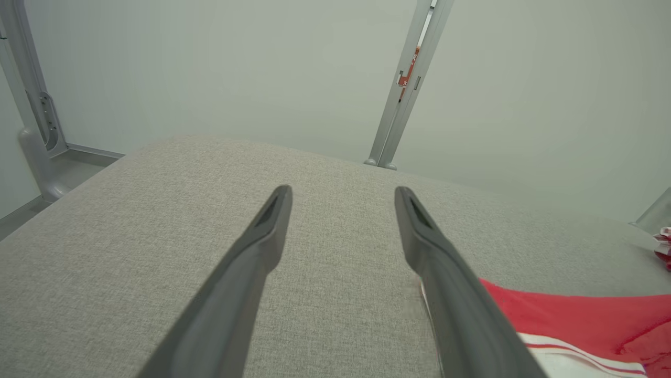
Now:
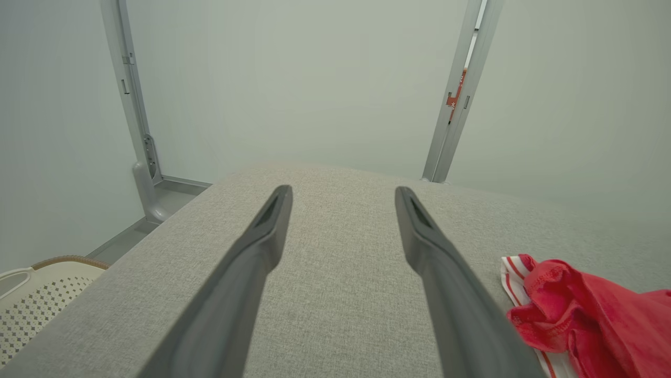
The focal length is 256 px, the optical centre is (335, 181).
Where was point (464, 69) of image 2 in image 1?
[417, 48]
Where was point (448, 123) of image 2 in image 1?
[398, 102]
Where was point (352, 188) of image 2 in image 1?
[287, 172]
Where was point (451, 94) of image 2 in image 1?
[402, 73]
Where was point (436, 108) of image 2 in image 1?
[386, 85]
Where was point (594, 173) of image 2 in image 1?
[524, 161]
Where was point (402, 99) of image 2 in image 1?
[352, 73]
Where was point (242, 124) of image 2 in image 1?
[167, 86]
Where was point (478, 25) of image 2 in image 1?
[434, 3]
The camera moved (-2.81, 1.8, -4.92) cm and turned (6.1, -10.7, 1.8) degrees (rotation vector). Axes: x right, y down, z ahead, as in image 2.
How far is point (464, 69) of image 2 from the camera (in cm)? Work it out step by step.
In image 1: (417, 48)
Lens distortion: small
Without the rotation = (417, 48) rotated by (-6.1, 10.7, -1.8) degrees = (464, 69)
Disparity in x = 464 − 464 = 0 px, too small to triangulate
Depth by eye ≈ 67.1 cm
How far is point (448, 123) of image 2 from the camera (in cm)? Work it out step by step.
In image 1: (398, 102)
Lens distortion: small
Without the rotation = (398, 102) rotated by (-6.1, 10.7, -1.8) degrees = (447, 124)
Disparity in x = 447 − 448 = -1 px, too small to triangulate
Depth by eye ≈ 73.8 cm
